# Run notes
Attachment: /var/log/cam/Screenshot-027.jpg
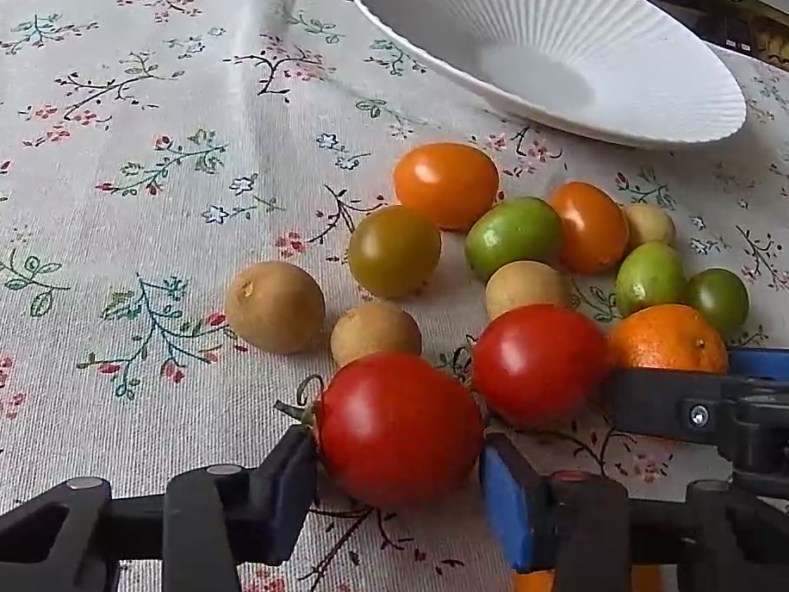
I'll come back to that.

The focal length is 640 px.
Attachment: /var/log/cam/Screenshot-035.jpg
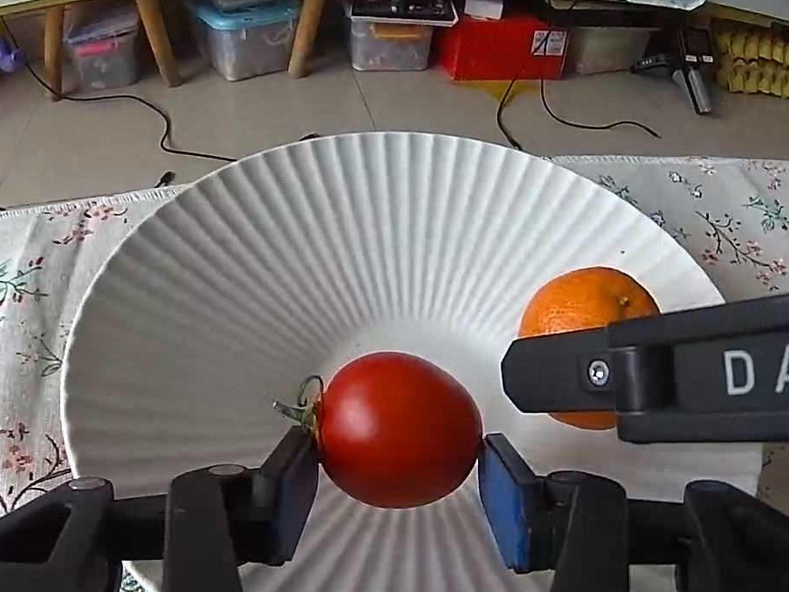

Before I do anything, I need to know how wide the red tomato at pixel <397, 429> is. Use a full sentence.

The width of the red tomato at pixel <397, 429> is 0.037 meters.

